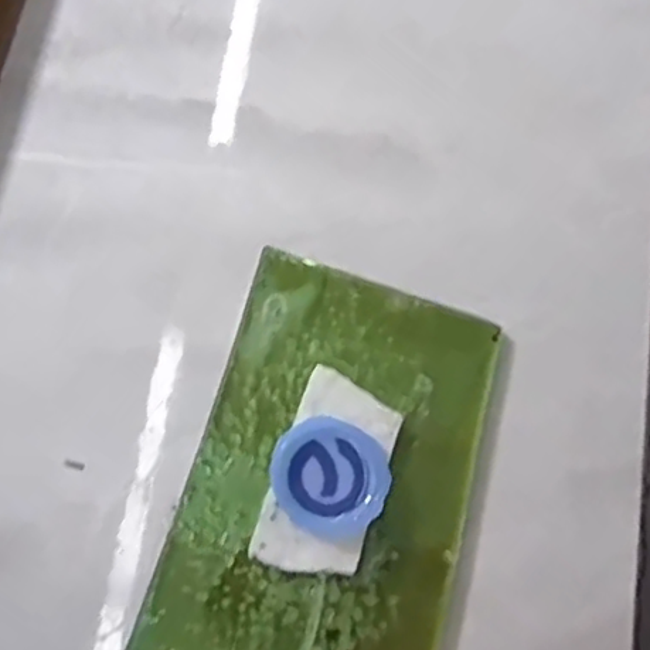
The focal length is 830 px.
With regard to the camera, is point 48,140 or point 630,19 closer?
point 48,140

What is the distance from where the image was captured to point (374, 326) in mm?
212

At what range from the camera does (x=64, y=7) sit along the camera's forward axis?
0.239 meters

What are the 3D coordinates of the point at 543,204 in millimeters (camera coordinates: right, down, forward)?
(58, -32, 229)

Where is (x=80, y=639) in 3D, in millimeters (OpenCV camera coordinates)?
(-57, 74, 188)

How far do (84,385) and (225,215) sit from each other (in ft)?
0.189

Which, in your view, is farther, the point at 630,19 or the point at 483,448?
the point at 630,19

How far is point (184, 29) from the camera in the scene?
0.237 m

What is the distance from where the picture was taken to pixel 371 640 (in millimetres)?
190

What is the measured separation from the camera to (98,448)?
0.664ft

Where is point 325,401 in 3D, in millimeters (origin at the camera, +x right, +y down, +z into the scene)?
(0, 19, 203)

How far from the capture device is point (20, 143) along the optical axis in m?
0.224

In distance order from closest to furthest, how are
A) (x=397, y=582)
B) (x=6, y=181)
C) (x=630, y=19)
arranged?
(x=397, y=582) → (x=6, y=181) → (x=630, y=19)

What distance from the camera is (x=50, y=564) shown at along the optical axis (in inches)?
7.56

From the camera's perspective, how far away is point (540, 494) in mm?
206

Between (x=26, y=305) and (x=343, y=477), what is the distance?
0.092m

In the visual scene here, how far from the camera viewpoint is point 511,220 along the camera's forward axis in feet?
0.748

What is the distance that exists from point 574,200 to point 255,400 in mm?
101

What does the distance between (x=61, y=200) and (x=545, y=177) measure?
0.427 ft

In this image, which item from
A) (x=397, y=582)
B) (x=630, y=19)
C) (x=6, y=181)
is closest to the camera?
(x=397, y=582)

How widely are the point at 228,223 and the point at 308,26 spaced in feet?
0.216

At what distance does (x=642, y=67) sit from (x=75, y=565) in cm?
20.4
